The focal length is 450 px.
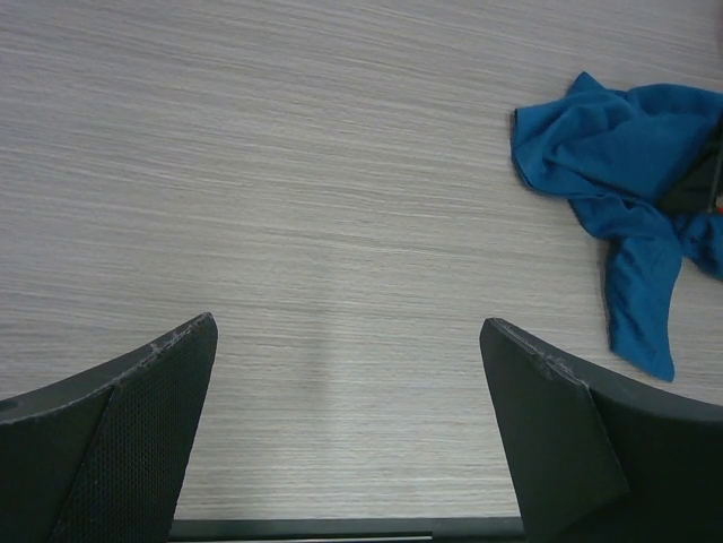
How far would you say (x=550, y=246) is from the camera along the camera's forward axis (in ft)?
1.454

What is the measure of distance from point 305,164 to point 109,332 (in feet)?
0.703

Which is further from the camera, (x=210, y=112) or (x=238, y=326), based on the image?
(x=210, y=112)

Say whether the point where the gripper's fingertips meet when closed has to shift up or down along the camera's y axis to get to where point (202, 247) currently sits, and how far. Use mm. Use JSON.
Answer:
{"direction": "up", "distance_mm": 40}

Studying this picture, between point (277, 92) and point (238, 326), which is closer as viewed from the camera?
point (238, 326)

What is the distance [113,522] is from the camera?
0.283 ft

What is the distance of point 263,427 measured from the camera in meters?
0.345

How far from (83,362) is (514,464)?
0.325 metres

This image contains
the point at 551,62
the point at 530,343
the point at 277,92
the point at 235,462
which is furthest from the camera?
the point at 551,62

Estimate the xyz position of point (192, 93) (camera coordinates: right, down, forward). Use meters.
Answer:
(-0.154, -0.164, 0.400)

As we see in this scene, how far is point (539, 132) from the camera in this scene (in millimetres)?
457

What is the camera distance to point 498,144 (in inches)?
18.12

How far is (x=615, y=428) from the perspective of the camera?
76mm

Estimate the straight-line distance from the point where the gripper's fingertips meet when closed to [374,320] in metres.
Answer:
0.237

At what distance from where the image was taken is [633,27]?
0.551m

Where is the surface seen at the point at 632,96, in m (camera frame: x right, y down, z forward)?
(0.284, -0.186, 0.462)

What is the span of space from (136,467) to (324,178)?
1.111 ft

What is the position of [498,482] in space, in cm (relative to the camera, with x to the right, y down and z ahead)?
(11.6, 17.7, 37.4)

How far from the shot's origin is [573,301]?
0.433 meters

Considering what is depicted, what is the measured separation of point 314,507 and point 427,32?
1.554 ft

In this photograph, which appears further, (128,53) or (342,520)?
(128,53)

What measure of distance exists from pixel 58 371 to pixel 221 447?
13.2 centimetres

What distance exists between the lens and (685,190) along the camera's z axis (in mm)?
431

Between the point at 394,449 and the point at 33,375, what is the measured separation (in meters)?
0.279

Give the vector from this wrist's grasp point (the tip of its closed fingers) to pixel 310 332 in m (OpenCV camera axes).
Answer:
(-0.040, 0.030, 0.221)

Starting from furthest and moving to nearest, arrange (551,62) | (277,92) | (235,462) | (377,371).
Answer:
(551,62) > (277,92) > (377,371) > (235,462)

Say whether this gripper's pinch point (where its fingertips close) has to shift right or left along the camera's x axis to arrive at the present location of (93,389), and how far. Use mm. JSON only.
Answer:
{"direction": "left", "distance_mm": 49}
